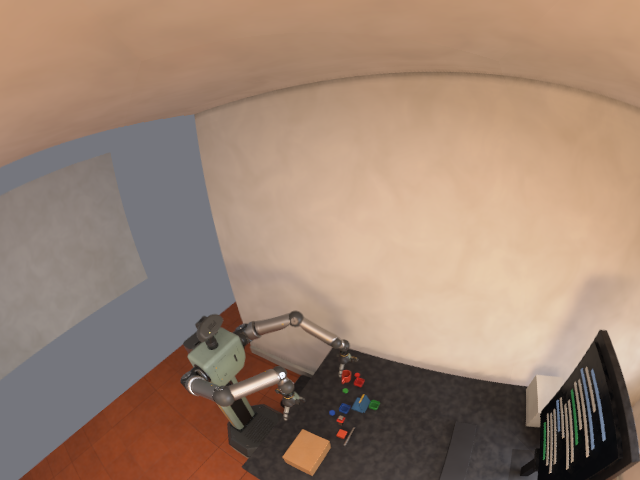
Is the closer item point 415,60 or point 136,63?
point 136,63

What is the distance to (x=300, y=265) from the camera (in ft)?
6.555

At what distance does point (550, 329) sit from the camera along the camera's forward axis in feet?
3.868

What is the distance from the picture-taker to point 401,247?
1526mm

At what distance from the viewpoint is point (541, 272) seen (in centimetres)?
112.0

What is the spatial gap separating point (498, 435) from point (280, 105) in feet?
8.287

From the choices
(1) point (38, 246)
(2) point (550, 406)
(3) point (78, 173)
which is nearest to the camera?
(2) point (550, 406)

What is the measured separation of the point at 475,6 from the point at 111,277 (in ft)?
19.150

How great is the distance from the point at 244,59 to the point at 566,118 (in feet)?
4.688

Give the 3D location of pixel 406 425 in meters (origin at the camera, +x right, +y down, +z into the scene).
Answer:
(0.541, 1.160, 1.309)

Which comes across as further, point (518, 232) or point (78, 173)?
point (78, 173)

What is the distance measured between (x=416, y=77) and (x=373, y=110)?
0.972ft

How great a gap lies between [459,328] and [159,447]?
290.2 cm

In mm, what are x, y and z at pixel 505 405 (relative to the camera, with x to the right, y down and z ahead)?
(1263, 1127, 1235)

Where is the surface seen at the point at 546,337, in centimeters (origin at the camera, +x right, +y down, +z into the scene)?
(149.7, 64.5, 120.9)

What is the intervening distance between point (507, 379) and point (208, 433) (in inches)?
105.77

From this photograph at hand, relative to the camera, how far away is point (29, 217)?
7.904ft

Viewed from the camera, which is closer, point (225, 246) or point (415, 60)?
point (415, 60)

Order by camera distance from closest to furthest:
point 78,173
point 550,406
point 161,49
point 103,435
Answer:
1. point 161,49
2. point 550,406
3. point 103,435
4. point 78,173

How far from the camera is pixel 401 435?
4.104ft

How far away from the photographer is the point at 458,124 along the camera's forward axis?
1.088 meters

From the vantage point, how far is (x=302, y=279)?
2.051m

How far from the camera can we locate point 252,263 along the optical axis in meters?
2.286
